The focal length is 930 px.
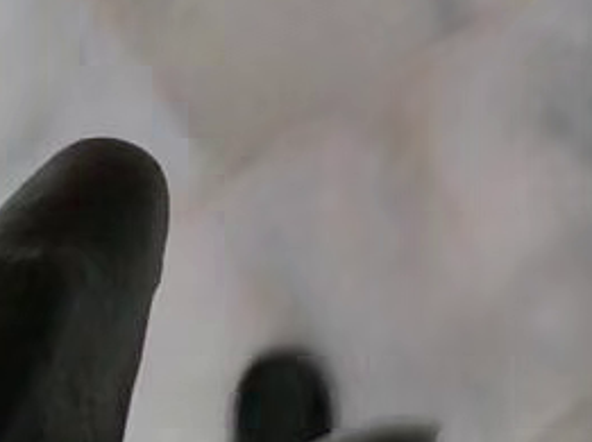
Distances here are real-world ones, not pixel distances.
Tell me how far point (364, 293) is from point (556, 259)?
0.14 meters

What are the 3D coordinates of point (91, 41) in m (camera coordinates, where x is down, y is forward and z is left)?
(-0.124, 0.640, 0.139)

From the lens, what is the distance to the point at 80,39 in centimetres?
64.0

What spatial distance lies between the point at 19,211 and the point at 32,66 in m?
0.58

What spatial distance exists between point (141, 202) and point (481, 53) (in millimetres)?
582

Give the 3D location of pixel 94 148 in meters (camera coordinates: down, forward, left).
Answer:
(-0.008, 0.103, 0.022)

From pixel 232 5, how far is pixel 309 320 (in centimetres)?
22.6

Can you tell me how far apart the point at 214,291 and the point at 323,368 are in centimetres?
9.1

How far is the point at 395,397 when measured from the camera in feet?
2.10

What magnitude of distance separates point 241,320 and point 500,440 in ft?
0.65

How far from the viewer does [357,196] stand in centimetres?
64.3

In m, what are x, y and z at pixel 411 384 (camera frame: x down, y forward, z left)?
(0.113, 0.640, -0.081)

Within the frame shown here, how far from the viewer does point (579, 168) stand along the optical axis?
649mm

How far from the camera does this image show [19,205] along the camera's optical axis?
89mm

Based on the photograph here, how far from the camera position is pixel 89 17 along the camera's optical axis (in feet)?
2.10

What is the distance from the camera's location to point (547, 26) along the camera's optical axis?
0.65m

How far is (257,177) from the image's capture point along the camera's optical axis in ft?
2.10

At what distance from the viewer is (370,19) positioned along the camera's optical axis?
64.6cm
